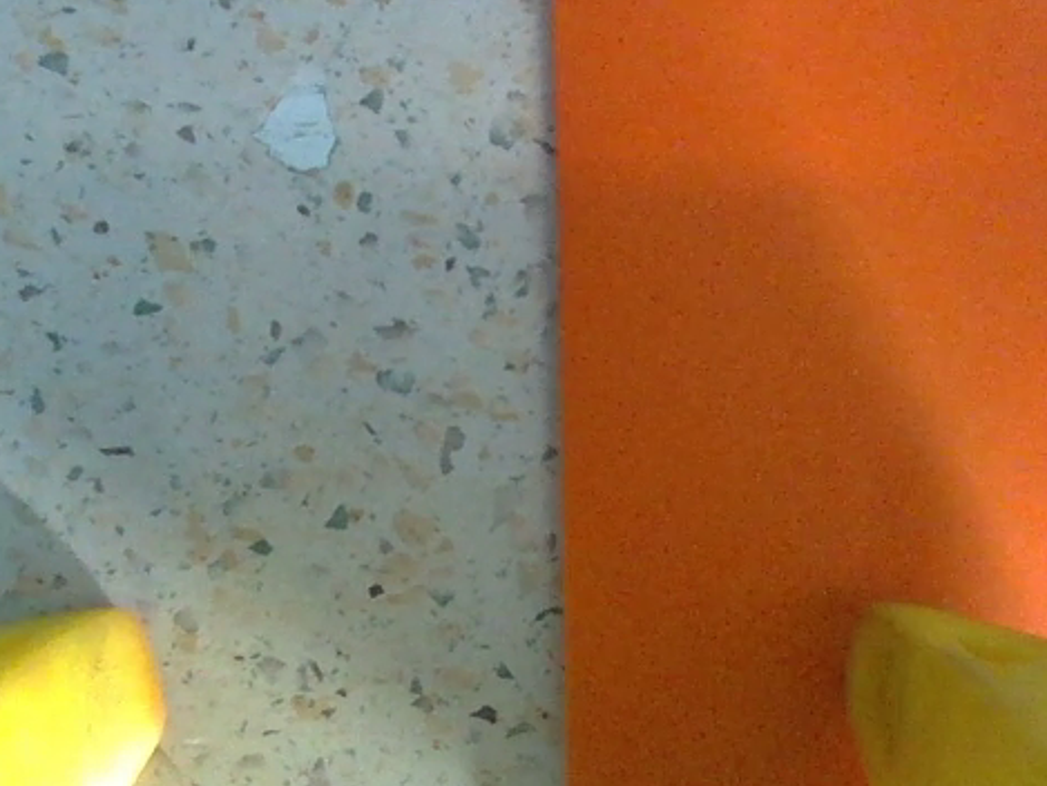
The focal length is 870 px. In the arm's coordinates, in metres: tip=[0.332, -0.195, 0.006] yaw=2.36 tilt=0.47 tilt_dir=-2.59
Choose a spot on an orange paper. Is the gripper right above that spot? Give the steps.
Orange paper: pixel (873, 61)
Spot straight below the gripper: (486, 645)
Error right in the image ≈ 0.043 m
Error up in the image ≈ 0.063 m
Image right, in the arm's axes = (cos(yaw), sin(yaw)) = (cos(2.36), sin(2.36)) = (-0.710, 0.704)
Image up, in the arm's axes = (-sin(yaw), cos(yaw)) = (-0.704, -0.710)
Move = error right × image right + error up × image up = 0.043 × (-0.710, 0.704) + 0.063 × (-0.704, -0.710) = (-0.075, -0.014) m
New position = tip + move = (0.332, -0.195) + (-0.075, -0.014) = (0.257, -0.209) m
Length of the move = √((-0.075)² + (-0.014)²) = 0.076 m
Lined up (within 0.02 m)? 0.076 ≥ 0.02, so no
